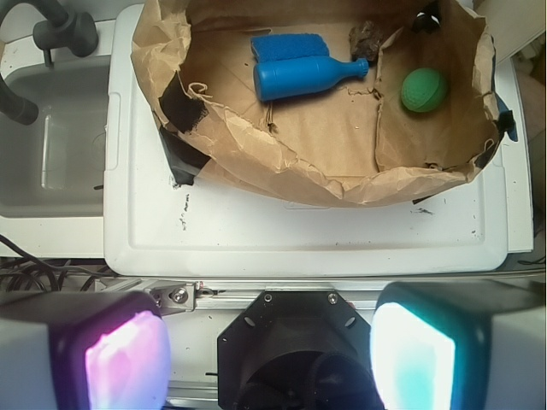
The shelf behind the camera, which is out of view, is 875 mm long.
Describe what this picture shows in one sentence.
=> A robot's gripper is in front of an open brown paper bag holding a blue bottle, a green ball and a few other things, on a white surface next to a grey sink.
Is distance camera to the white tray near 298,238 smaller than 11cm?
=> no
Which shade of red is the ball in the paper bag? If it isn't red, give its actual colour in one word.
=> Green
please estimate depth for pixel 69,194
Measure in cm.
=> 34.0cm
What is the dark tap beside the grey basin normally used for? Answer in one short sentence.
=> It is used to run water into the basin.
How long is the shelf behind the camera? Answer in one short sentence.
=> The shelf is 875 mm long.
